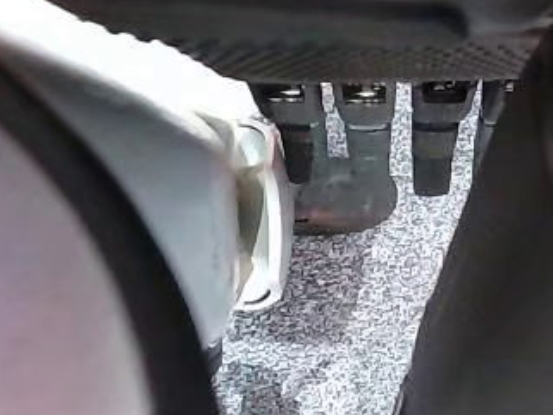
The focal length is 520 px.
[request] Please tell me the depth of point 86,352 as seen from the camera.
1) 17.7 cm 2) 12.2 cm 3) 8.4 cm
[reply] 3
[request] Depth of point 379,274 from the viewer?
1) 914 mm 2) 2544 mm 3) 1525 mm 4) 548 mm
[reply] 4
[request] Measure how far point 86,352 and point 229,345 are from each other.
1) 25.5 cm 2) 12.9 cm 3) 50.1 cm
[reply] 3
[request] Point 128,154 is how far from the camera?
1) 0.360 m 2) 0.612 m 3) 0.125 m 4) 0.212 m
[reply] 3
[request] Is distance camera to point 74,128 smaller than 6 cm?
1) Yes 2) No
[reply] 2
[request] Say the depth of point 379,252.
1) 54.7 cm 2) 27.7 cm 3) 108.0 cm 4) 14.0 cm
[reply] 1
